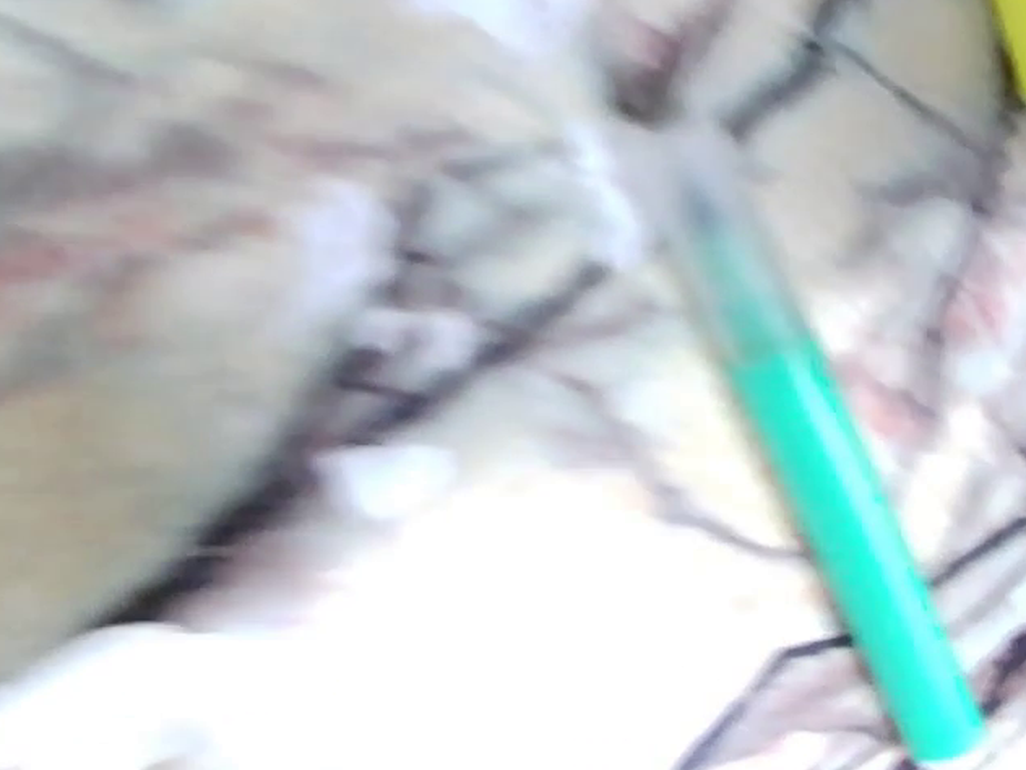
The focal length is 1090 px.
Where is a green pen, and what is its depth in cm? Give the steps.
Location: (685, 174)
Opposite edges: (769, 465), (854, 425)
Size in pixels = √((854 − 769)² + (465 − 425)²) = 94 px
Actual size ≈ 1.5 cm
Depth = focal length × actual size / size in pixels = 1090 × 1.5 / 94 = 17.4 cm
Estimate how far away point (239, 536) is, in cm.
12.9
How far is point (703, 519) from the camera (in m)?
0.167
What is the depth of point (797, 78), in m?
0.178
